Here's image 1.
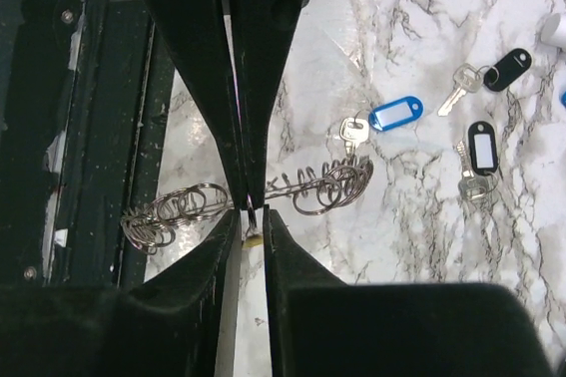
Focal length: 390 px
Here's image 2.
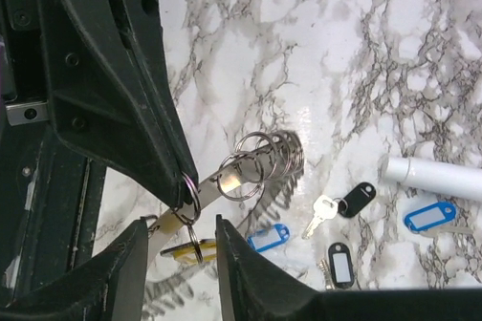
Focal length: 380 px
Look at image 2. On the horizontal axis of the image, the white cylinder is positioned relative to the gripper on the right.
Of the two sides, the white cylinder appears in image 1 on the right.
